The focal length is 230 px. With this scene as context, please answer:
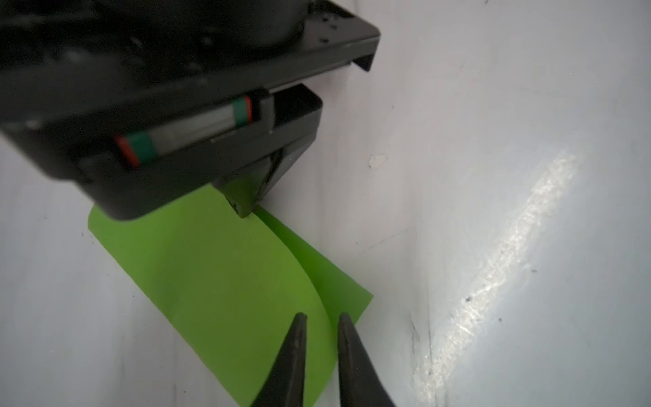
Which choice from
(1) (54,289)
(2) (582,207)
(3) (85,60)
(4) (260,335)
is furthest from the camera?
(1) (54,289)

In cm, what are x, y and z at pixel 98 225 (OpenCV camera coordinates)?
(-16.8, 2.0, 17.1)

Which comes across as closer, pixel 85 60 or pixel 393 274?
pixel 85 60

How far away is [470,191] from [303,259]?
9.7 centimetres

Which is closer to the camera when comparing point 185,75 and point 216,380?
point 185,75

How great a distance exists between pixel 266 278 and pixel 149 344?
0.11 meters

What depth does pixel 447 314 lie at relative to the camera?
11.6cm

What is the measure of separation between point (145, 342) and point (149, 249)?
0.07 meters

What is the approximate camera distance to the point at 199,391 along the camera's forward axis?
157 mm

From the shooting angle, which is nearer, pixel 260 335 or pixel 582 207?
pixel 582 207

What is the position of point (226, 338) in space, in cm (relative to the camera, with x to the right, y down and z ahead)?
(-6.2, 8.5, 14.7)

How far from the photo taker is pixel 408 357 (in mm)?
121

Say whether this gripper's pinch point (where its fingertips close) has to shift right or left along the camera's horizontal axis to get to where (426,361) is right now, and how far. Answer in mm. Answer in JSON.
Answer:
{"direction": "right", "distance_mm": 55}

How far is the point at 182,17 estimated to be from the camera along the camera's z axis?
0.05 meters

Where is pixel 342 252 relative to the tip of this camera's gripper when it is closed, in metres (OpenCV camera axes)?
(0.012, -0.021, 0.038)

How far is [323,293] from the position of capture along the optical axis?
13.2 centimetres

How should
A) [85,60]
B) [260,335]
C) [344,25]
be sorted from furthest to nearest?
[260,335] > [344,25] > [85,60]

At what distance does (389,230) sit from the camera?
12.5 centimetres

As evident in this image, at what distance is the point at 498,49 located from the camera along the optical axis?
0.11 meters

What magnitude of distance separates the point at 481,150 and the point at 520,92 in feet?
0.10

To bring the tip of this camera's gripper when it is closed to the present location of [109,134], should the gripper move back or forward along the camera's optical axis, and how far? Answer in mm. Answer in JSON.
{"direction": "back", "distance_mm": 53}

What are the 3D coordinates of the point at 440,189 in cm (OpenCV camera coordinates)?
(6.2, -0.4, 11.9)

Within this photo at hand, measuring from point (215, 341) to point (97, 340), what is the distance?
0.396ft

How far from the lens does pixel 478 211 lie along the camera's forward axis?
0.11m

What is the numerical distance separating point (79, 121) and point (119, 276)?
199 mm

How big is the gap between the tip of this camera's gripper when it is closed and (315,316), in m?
0.04

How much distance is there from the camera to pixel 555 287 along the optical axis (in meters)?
0.10
